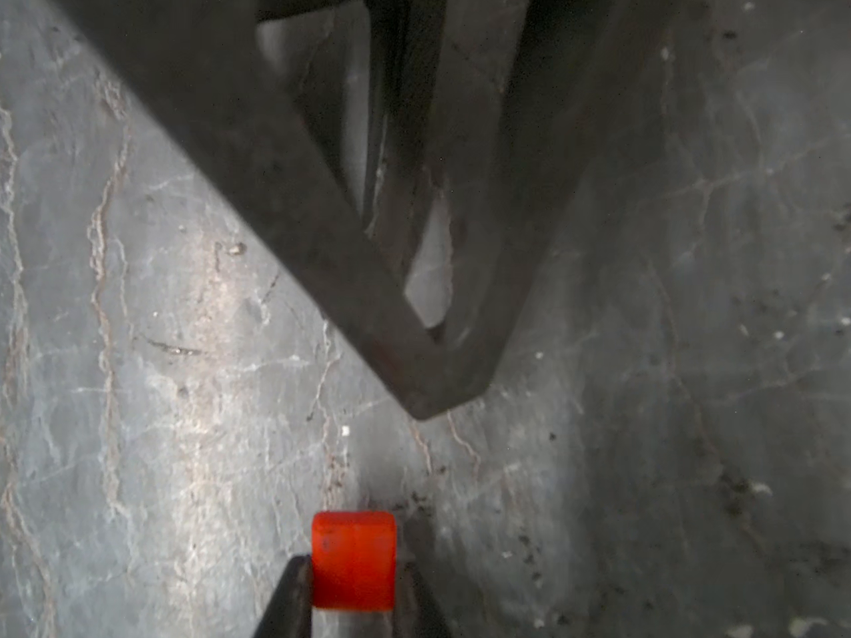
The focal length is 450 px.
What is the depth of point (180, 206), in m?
0.12
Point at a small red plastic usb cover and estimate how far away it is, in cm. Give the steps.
Pixel: (353, 570)
Endpoints: (312, 561), (396, 561)
Size in pixels = 396 − 312 = 84 px
Actual size ≈ 1.7 cm
Distance from the camera = focal length × actual size ÷ size in pixels = 450 × 1.7 ÷ 84 = 9.1 cm
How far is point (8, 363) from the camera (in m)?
0.12
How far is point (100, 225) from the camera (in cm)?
12.3
